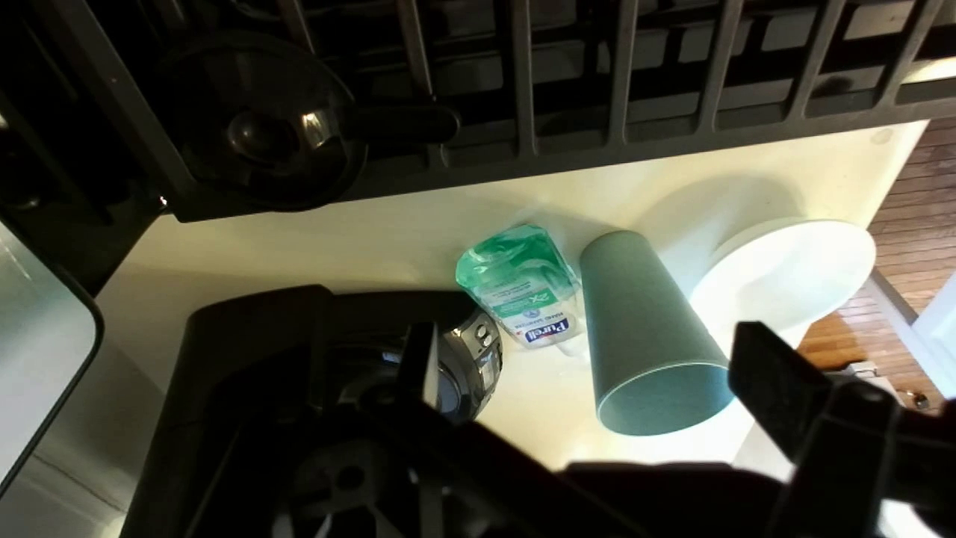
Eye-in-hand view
1. Where in the image do you see the white bowl, and how far from the camera (in millimetres)?
(792, 276), 444 mm
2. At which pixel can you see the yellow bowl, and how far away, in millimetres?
Not in frame.
3. Locate a light blue cup with one point.
(649, 336)
4. distance camera the bottle
No need to be exact.
383 mm.
